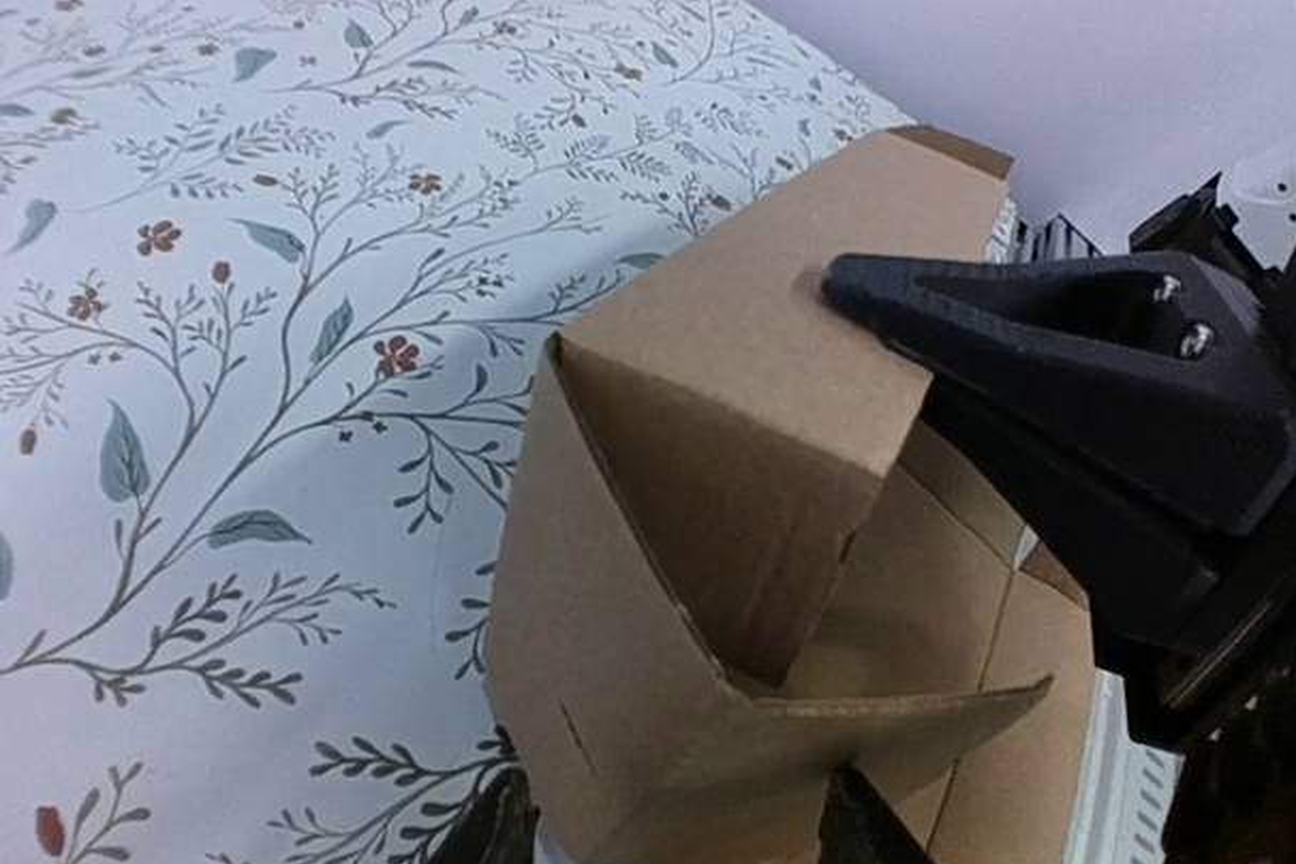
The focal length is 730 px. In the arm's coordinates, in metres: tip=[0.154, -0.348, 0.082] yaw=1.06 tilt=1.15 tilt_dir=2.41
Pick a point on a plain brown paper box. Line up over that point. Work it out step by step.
Plain brown paper box: pixel (681, 691)
Spot straight below the gripper: (649, 816)
Gap right in the image: about -0.008 m (as if seen from straight overhead; perspective puts the point's pixel right of the landing spot)
Gap up in the image: about 0.012 m
Image right, in the arm's axes = (cos(yaw), sin(yaw)) = (cos(1.06), sin(1.06)) = (0.489, 0.872)
Image up, in the arm's axes = (-sin(yaw), cos(yaw)) = (-0.872, 0.489)
Move = gap right * image right + gap up * image up = -0.008 * (0.489, 0.872) + 0.012 * (-0.872, 0.489) = (-0.014, -0.001) m
New position = tip + move = (0.154, -0.348) + (-0.014, -0.001) = (0.140, -0.349) m
Distance to move = sqrt((-0.014)^2 + (-0.001)^2) = 0.014 m
Lined up before moving (within 0.02 m)? 0.014 < 0.02, so yes
